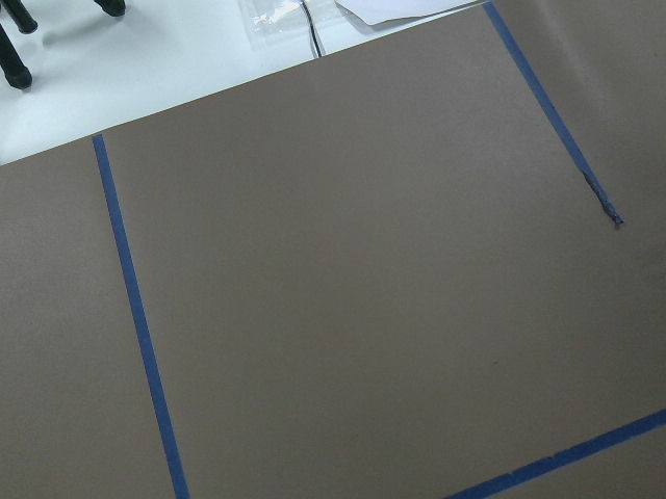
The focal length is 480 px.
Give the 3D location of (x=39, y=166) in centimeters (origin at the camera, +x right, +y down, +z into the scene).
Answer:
(-27.6, -8.0, 45.2)

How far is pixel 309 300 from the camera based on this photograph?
1.319 feet

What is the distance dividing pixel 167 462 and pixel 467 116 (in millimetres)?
387

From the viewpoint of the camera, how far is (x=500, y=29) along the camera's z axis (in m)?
0.472

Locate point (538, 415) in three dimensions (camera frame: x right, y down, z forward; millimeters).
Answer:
(156, 124, 368)

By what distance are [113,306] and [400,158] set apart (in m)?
0.279

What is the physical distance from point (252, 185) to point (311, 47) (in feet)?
0.859

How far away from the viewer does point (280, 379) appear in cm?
38.4

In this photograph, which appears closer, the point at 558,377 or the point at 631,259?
the point at 558,377

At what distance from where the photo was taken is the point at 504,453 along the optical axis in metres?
0.361

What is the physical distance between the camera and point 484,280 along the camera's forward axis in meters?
0.400

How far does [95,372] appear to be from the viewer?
393 millimetres

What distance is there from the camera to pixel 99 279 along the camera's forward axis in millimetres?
417

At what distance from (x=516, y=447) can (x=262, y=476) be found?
192mm

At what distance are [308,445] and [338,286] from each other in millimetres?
126

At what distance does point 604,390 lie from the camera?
1.215 ft

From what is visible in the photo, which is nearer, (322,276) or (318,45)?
(322,276)

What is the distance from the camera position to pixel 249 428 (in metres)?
0.375

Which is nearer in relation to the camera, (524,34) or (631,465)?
(631,465)

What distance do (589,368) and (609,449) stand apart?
59 mm

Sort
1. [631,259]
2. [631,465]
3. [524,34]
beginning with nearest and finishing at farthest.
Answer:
[631,465] < [631,259] < [524,34]

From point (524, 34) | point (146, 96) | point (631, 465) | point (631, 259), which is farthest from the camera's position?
point (146, 96)

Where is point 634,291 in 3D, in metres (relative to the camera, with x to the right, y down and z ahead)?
(0.244, 0.032, 0.391)
